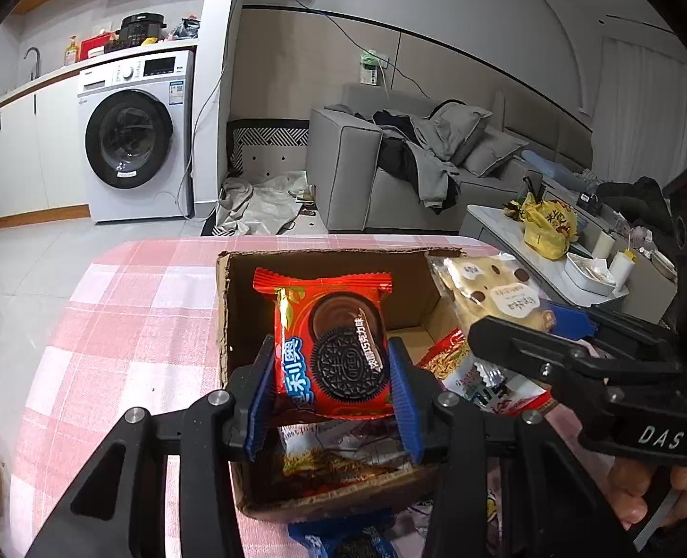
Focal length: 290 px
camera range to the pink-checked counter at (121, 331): 32 cm
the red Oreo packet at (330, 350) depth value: 11 cm
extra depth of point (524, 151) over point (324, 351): 247 cm
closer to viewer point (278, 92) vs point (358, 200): Point (358, 200)
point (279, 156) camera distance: 259 cm
